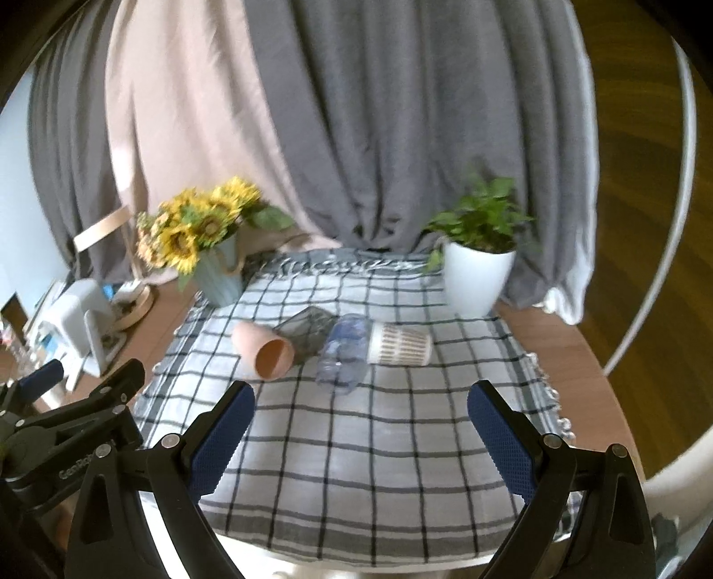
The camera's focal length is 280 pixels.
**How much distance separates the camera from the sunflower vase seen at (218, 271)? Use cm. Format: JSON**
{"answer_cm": 52.5}

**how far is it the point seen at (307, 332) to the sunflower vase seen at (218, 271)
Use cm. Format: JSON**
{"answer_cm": 23.5}

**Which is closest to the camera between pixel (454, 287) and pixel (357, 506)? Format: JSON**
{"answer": "pixel (357, 506)"}

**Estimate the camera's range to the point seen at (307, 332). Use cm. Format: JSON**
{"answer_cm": 50.5}

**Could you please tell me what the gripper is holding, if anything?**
The gripper is open and isn't holding anything.

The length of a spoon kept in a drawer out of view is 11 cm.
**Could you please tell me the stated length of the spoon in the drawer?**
11 cm

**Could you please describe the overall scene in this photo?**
A table by a curtained window is covered with a checked cloth, and several cup-like containers lie on their sides in the middle. Behind them stand a vase of sunflowers and a potted leafy plant. A dark gripper reaches in from the bottom of the view.

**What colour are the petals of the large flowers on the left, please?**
The petals are yellow.

